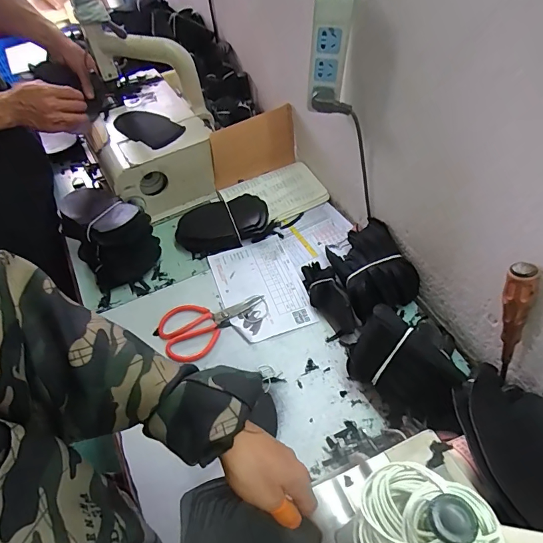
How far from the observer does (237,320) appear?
2.262ft

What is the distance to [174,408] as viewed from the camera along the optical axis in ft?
1.065

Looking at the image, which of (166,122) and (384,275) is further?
(166,122)

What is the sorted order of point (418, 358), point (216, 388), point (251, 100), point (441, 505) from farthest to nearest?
point (251, 100), point (418, 358), point (216, 388), point (441, 505)

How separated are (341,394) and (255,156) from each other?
0.526 m

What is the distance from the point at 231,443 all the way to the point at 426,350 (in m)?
0.335

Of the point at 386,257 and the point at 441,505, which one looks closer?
the point at 441,505

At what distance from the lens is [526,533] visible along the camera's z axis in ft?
0.940

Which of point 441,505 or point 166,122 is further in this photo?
point 166,122

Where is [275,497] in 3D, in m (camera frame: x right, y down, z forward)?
(0.003, 0.192, 0.332)

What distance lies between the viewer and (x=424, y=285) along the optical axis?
0.680m

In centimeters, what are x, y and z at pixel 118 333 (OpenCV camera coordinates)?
(-14.0, 5.7, 35.8)

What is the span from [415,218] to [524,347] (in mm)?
234

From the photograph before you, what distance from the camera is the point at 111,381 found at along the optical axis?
0.322 metres

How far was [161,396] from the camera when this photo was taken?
32.9 cm

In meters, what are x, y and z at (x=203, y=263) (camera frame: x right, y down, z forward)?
(-0.134, -0.014, 0.784)

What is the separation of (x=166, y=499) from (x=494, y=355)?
0.520 metres

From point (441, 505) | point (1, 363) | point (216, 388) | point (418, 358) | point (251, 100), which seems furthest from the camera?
point (251, 100)

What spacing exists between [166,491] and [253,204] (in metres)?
0.534

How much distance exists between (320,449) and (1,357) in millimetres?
434

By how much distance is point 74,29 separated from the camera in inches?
45.99

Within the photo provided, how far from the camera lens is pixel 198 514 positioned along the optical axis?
0.341 m

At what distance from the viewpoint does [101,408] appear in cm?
33.2
